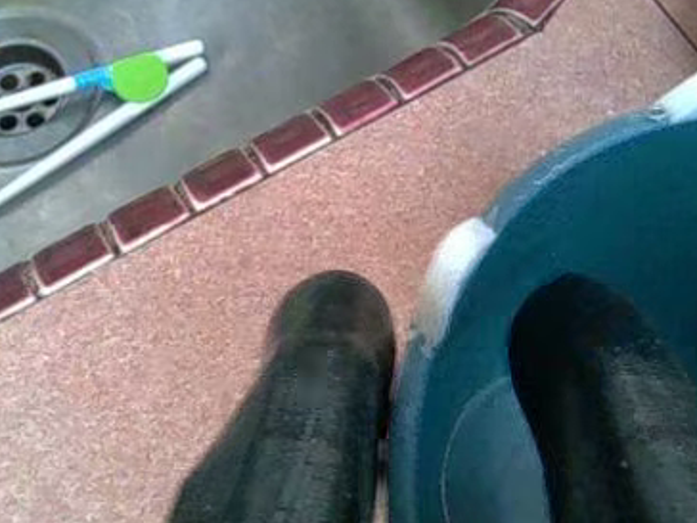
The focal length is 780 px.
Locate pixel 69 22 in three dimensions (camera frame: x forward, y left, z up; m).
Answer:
(0.387, 0.138, 0.119)

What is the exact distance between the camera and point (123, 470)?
168mm

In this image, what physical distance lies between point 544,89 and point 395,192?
0.160 ft

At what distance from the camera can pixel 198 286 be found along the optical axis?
0.18 metres

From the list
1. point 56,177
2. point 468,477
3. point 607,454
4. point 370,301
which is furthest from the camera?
point 56,177

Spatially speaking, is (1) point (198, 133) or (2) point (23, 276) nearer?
(2) point (23, 276)

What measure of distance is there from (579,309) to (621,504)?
30 millimetres

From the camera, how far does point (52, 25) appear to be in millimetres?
386

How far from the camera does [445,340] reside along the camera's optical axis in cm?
8.2

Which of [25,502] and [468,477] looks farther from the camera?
[25,502]

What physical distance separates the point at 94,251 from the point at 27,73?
0.771 feet

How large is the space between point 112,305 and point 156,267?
0.01 meters

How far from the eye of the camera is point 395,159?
0.624 feet

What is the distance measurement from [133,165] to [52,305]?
19.5cm

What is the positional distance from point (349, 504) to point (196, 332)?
119mm

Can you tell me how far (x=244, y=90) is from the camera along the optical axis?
14.64 inches

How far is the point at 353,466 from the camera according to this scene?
6.7 cm

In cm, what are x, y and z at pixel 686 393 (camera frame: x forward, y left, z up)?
(7.0, -3.1, -1.2)

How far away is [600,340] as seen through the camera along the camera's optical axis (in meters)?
0.08

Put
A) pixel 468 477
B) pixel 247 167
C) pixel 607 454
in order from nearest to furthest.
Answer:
pixel 607 454 → pixel 468 477 → pixel 247 167

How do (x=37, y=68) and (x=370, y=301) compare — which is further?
(x=37, y=68)

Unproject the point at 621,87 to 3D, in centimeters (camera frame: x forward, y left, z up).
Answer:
(19.6, -7.1, 4.5)

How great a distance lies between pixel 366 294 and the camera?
0.10 m
